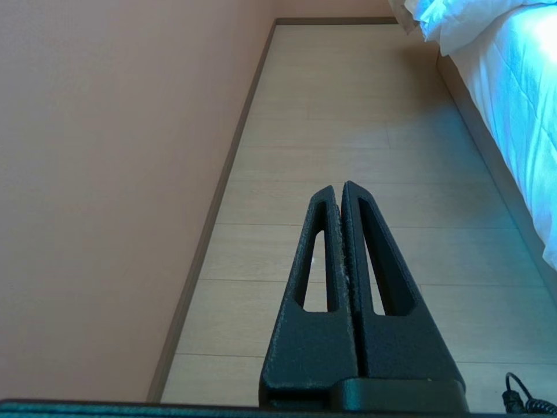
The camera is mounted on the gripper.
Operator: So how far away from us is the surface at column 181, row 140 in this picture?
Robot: Roughly 86.9 cm from the viewpoint.
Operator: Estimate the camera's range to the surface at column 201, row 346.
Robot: Maybe 82.9 cm.
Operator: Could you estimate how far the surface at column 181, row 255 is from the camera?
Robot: 88.2 cm or so.
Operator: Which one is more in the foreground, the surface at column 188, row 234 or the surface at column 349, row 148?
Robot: That would be the surface at column 188, row 234.
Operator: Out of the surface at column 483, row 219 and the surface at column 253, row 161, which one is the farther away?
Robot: The surface at column 253, row 161 is deeper.
